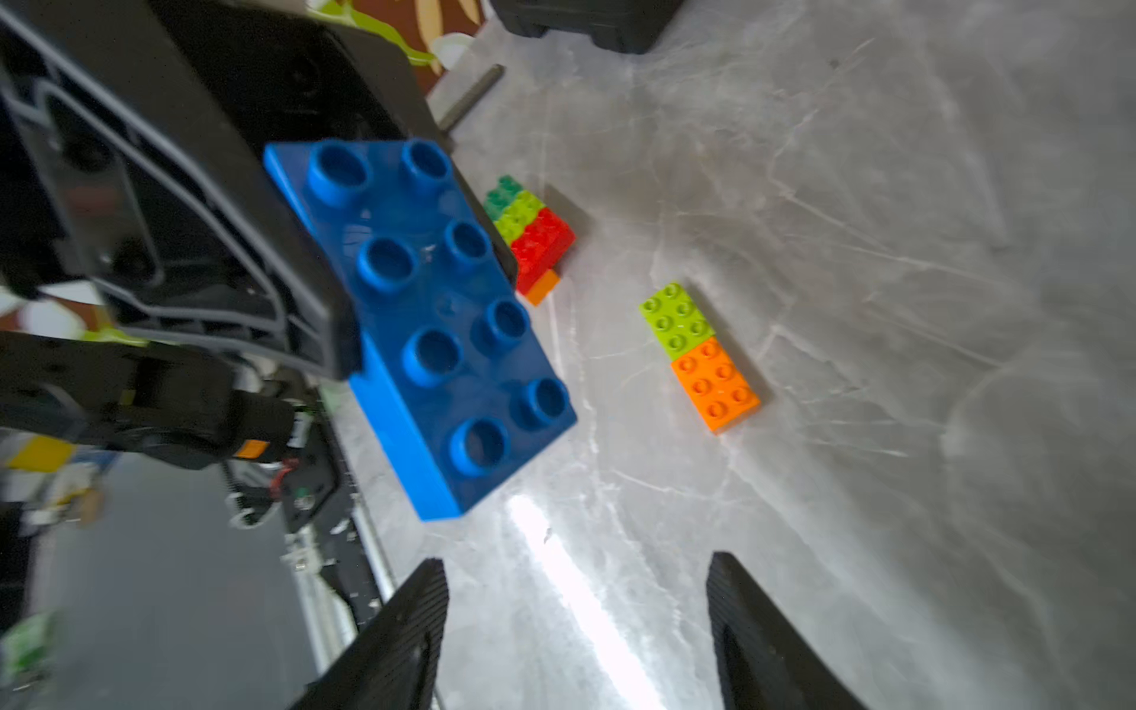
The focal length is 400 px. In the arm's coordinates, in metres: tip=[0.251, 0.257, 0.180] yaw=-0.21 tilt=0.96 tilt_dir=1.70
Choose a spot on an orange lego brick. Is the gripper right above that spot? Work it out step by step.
Orange lego brick: at (723, 397)
Where the gripper would land: (690, 560)
Offset right in the image ≈ 0.033 m
Offset up in the image ≈ 0.084 m
Image right, in the arm's axes = (cos(yaw), sin(yaw)) = (cos(-0.21), sin(-0.21)) = (0.978, -0.208)
Image up, in the arm's axes = (-sin(yaw), cos(yaw)) = (0.208, 0.978)
Move = offset right · image right + offset up · image up = 0.033 · (0.978, -0.208) + 0.084 · (0.208, 0.978) = (0.050, 0.075) m
Goal = tip + move = (0.251, 0.257) + (0.050, 0.075) = (0.301, 0.332) m
Length of the move = √(0.050² + 0.075²) = 0.090 m
Lined up (within 0.02 m)? 0.090 ≥ 0.02, so no
